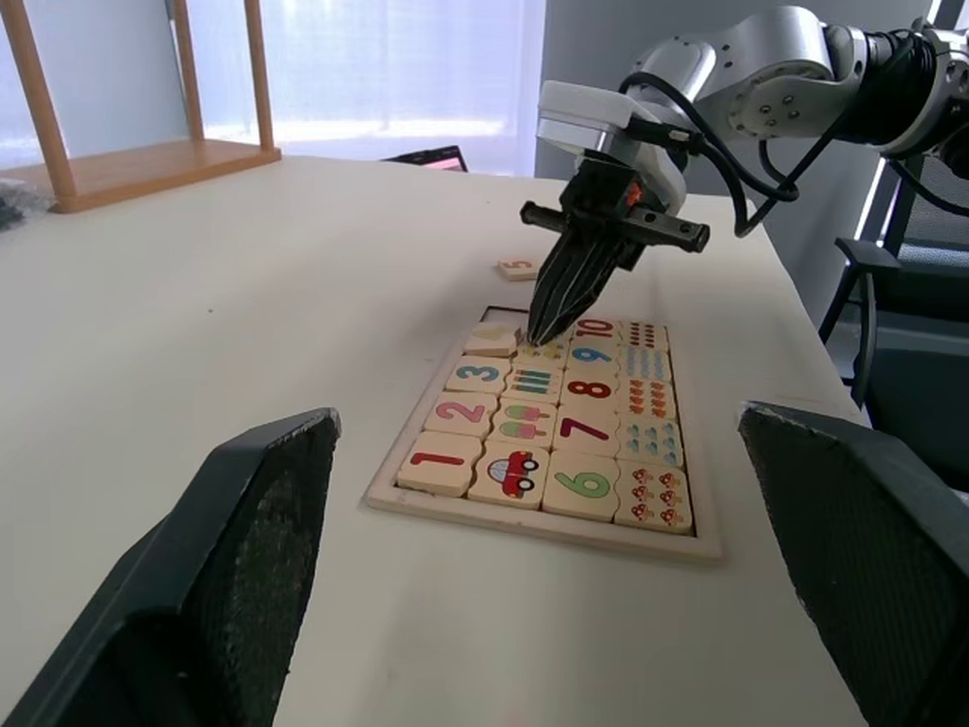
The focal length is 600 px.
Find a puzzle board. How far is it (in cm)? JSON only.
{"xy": [563, 439], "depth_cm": 26.0}
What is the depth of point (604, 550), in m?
0.211
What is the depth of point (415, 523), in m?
0.217
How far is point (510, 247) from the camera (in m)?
0.502
